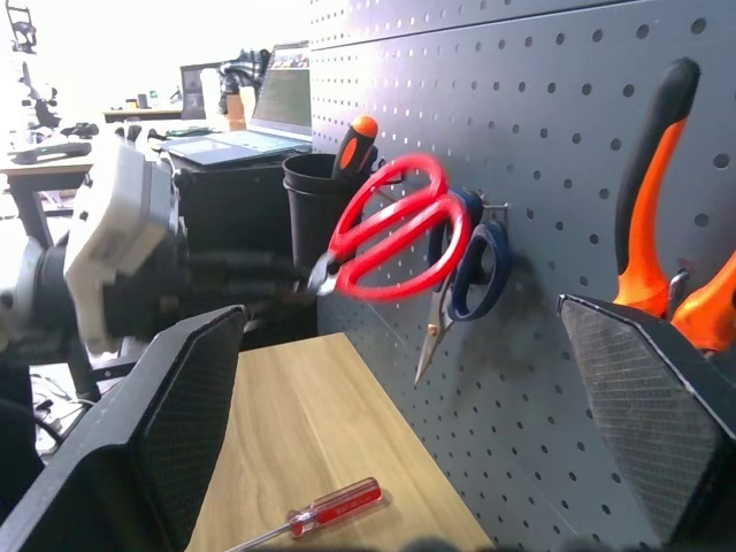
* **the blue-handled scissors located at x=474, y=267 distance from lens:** 30.2 centimetres
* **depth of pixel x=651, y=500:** 7.3 centimetres
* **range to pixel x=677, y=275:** 18.5 centimetres
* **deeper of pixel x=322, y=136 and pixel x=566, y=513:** Pixel x=322, y=136
